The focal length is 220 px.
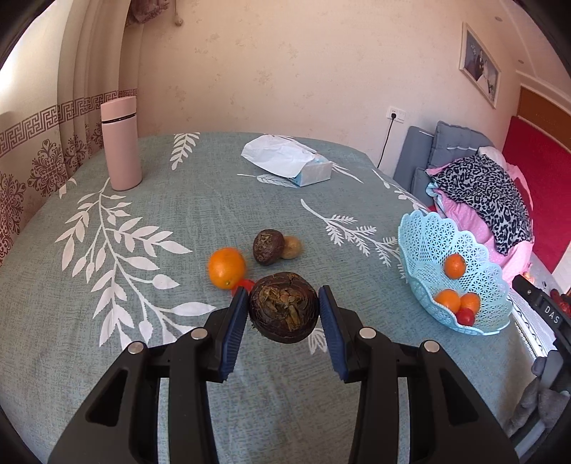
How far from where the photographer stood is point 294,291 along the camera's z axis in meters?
0.114

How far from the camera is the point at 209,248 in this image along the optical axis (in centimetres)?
24.6

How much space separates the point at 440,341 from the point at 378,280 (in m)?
0.113

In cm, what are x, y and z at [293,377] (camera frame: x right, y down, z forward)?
(0.9, 11.4, 15.0)

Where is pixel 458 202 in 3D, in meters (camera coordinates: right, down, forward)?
(1.130, -0.212, 1.075)

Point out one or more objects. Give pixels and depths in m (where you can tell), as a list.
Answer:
- partly hidden red fruit (243, 285)
- leaf-print tablecloth (178, 214): 0.278 m

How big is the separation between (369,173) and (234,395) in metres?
0.544

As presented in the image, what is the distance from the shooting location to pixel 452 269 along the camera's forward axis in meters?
0.248

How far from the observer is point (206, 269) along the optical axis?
22.2 centimetres

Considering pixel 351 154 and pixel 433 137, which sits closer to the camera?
pixel 351 154

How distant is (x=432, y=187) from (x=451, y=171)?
21.5 centimetres

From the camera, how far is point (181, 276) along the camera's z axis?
0.682 feet

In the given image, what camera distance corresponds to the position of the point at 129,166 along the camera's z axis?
0.296 m

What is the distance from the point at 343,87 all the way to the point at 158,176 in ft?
3.734

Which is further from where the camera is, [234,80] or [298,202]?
[234,80]

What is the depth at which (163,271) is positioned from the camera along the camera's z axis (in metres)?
0.206

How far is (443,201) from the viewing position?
46.21 inches

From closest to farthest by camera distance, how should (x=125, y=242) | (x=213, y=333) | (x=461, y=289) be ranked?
(x=213, y=333)
(x=125, y=242)
(x=461, y=289)
